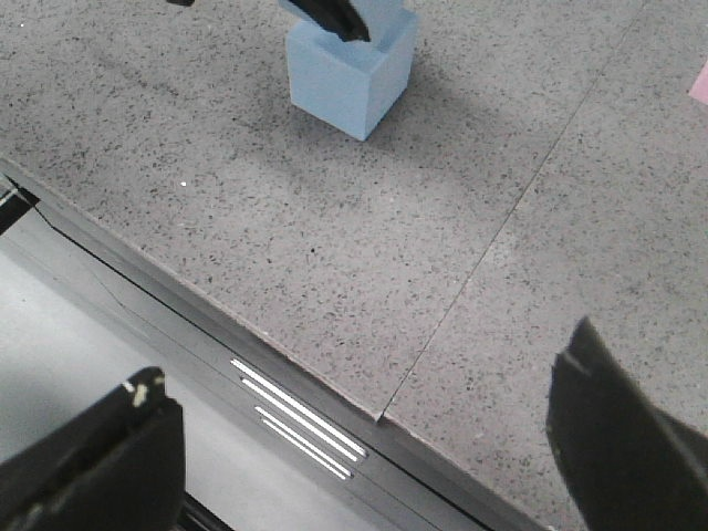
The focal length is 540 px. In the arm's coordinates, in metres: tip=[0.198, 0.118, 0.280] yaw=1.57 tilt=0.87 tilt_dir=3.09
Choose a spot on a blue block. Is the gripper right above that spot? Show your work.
Blue block: at (347, 83)
Where the gripper would land: (345, 490)
Gap right in the picture ≈ 0.003 m
Gap up in the picture ≈ 0.216 m
Picture right, in the arm's axes = (cos(yaw), sin(yaw)) = (cos(1.57), sin(1.57)) = (0.001, 1.000)
Picture up, in the arm's axes = (-sin(yaw), cos(yaw)) = (-1.000, 0.001)
Move = gap right × picture right + gap up × picture up = 0.003 × (0.001, 1.000) + 0.216 × (-1.000, 0.001) = (-0.216, 0.003) m
Target = tip + move = (0.198, 0.118) + (-0.216, 0.003) = (-0.018, 0.121) m
Distance to move = √((-0.216)² + 0.003²) = 0.216 m
Lined up (within 0.02 m)? 0.216 ≥ 0.02, so no
